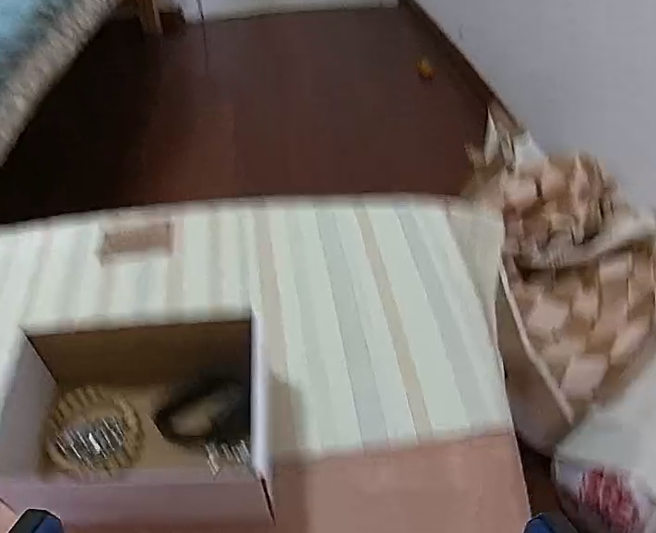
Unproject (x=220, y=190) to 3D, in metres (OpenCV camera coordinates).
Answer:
(-0.260, -0.190, 1.371)

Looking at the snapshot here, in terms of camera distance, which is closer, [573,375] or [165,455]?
[165,455]

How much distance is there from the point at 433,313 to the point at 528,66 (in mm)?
1090

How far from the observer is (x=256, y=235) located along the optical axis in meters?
0.537

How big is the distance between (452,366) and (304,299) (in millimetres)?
136

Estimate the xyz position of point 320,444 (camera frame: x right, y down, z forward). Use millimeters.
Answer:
(-4, 121, 376)

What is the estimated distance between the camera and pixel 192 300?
47.8 centimetres

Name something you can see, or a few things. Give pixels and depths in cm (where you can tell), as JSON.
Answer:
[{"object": "white bag", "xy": [626, 401], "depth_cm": 71.6}, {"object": "open cardboard box", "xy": [131, 499], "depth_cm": 30.2}, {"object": "black band", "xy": [203, 409]}, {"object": "wooden bead bracelet", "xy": [96, 436]}]

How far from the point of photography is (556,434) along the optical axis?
73.8 cm

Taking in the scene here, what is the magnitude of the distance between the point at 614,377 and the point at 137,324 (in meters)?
0.639

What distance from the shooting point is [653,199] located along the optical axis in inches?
34.07

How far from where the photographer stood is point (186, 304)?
1.556 ft

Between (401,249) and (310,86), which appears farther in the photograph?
(310,86)

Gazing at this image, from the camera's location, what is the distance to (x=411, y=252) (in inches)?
20.29

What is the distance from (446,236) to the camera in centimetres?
53.3

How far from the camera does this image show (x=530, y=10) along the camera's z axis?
4.041 feet

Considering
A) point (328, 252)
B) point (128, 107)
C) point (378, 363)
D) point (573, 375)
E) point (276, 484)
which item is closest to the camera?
point (276, 484)

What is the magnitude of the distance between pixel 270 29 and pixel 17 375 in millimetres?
2124
